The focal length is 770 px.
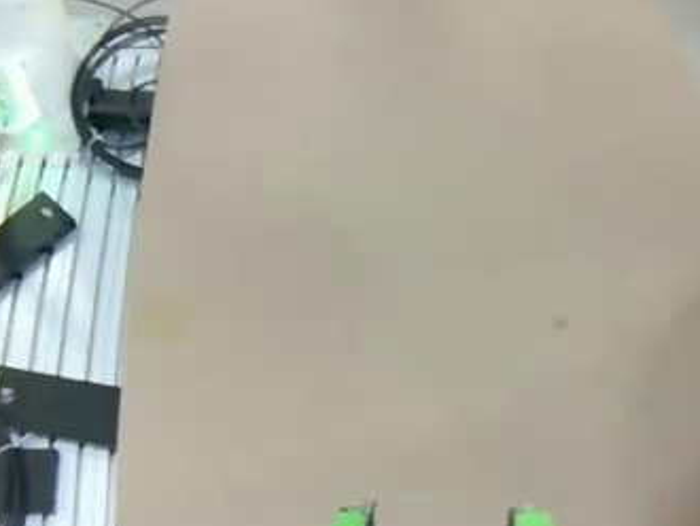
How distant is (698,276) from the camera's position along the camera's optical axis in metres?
0.675

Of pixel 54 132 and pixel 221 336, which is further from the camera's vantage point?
pixel 54 132

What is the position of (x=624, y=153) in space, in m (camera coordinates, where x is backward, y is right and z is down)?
(-0.748, 0.278, -0.116)

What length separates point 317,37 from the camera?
0.788 meters

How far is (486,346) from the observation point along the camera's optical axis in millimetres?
610

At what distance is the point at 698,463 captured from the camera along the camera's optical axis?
0.572 m

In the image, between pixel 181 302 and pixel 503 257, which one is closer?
pixel 181 302

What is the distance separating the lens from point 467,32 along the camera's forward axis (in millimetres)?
821

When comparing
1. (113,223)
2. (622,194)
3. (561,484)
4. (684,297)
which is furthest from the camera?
(113,223)

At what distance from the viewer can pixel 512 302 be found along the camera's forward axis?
0.636 m

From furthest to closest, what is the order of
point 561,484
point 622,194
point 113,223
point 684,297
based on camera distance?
point 113,223 → point 622,194 → point 684,297 → point 561,484

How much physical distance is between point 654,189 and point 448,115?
0.218m

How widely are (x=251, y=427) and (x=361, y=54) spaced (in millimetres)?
415

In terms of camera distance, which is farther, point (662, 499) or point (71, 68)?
point (71, 68)

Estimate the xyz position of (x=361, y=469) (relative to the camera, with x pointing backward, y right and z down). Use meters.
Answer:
(-0.545, 0.008, 0.150)

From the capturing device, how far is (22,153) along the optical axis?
33.32 inches

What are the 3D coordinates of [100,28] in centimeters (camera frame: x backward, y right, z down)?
(-95.4, -33.0, -31.3)

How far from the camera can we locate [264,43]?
77.6cm

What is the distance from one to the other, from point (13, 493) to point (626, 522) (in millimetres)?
525

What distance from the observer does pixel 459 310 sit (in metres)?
0.625

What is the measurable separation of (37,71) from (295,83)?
0.315 m

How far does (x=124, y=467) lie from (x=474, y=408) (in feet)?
0.878

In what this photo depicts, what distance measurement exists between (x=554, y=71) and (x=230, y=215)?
1.292 feet
